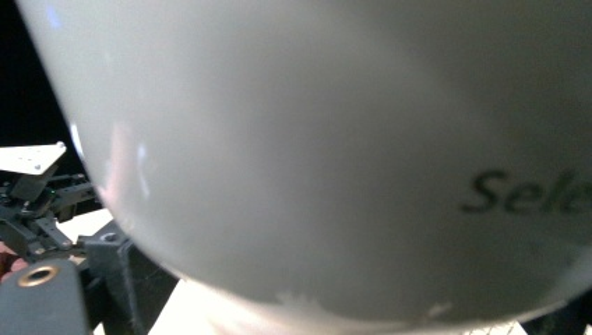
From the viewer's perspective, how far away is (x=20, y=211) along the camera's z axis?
30.5 cm

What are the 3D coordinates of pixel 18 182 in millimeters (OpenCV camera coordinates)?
(-272, 15, 296)

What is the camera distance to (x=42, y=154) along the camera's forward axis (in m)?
0.313

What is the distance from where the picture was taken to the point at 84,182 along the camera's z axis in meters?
0.389

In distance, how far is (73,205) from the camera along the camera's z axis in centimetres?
37.0

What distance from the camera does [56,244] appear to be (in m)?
0.300

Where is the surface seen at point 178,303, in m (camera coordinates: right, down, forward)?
(-0.139, 0.161, 0.357)

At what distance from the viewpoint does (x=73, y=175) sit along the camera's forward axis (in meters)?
0.378

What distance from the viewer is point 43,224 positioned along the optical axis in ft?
1.015

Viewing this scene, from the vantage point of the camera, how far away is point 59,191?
0.350 metres

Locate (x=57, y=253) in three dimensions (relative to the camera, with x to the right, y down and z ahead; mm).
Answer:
(-237, 86, 300)

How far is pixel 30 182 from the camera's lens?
30.9 centimetres
